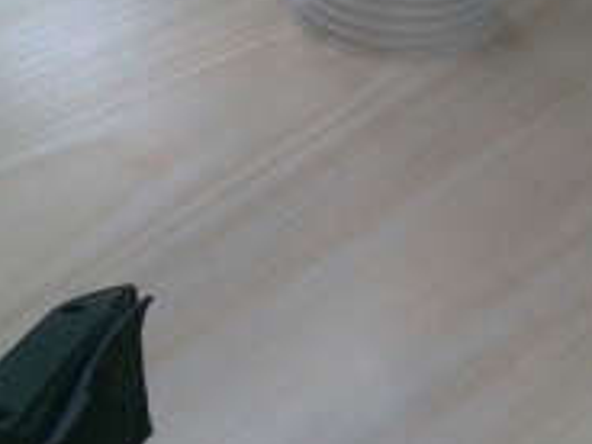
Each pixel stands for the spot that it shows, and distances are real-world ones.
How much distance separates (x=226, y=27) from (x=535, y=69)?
0.327ft

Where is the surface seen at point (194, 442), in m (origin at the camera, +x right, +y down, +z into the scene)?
(-0.021, 0.045, 0.139)

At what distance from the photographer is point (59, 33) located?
0.224 metres

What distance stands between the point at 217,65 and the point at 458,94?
74mm

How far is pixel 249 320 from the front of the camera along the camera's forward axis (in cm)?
15.9

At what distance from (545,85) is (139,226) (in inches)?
5.23

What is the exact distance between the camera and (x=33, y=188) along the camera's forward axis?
0.182 m

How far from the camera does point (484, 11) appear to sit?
22.5cm

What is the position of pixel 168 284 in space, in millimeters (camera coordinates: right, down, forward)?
(-30, 15, 164)

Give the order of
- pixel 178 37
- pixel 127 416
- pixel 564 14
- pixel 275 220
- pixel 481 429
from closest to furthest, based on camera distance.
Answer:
pixel 127 416 → pixel 481 429 → pixel 275 220 → pixel 178 37 → pixel 564 14

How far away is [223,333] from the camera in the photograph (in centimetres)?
15.7

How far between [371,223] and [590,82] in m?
0.096

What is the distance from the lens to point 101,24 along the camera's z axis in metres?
0.228

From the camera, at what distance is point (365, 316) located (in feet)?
0.528

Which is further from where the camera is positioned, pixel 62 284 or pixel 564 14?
pixel 564 14

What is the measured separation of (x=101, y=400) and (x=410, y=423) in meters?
0.081

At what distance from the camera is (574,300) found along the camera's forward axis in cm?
16.7

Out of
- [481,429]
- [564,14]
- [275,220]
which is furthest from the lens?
[564,14]

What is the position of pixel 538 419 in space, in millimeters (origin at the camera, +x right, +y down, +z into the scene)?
(52, 43, 146)

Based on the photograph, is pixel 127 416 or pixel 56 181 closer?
pixel 127 416

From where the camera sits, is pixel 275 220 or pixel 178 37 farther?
pixel 178 37

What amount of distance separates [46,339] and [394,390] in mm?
87

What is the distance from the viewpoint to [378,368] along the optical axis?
152 millimetres
